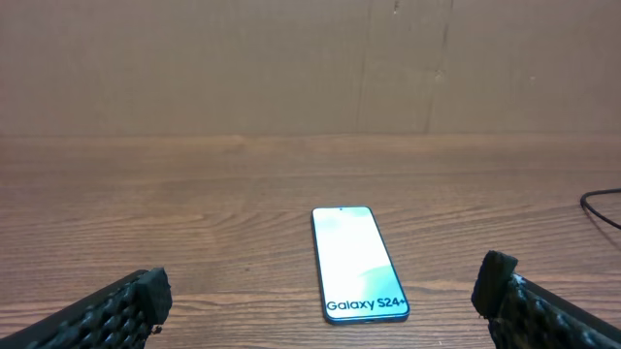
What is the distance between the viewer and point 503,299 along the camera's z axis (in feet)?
0.280

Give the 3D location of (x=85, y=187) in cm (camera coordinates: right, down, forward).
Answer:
(-31.9, 1.8, 44.0)

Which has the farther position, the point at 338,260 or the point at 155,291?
the point at 338,260

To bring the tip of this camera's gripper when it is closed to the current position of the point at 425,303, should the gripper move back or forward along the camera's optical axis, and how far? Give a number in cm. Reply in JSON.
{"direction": "forward", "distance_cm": 19.5}

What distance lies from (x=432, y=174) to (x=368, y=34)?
0.263m

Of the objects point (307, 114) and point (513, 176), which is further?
point (307, 114)

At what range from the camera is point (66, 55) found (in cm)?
50.4

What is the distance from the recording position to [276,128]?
0.604 meters

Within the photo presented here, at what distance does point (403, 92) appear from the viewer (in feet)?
1.963

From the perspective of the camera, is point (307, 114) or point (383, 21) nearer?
point (383, 21)

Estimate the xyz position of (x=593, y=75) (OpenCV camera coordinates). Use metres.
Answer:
(0.562, -0.199, 0.621)

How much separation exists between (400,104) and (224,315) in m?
0.490

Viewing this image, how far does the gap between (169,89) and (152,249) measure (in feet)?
1.045

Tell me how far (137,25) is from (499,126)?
2.302 ft

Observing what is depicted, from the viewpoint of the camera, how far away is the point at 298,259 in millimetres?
334

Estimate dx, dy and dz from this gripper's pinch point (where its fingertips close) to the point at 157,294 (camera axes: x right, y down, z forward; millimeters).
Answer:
(-43, 1, -5)

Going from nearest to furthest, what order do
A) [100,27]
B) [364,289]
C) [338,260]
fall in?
1. [364,289]
2. [338,260]
3. [100,27]

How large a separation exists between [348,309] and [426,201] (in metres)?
0.218

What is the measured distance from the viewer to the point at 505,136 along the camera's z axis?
2.096 ft

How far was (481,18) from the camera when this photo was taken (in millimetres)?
549

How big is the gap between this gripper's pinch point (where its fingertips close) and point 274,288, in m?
0.222

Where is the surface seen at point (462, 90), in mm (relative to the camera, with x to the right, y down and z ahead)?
(293, -164, 609)

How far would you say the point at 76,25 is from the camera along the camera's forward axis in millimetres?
486

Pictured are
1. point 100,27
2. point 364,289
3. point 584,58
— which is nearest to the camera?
point 364,289

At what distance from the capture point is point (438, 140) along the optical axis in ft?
2.019

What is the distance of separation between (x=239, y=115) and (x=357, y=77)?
22.9 cm

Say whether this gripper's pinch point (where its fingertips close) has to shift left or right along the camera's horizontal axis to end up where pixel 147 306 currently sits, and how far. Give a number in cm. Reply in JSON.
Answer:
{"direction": "left", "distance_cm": 4.4}
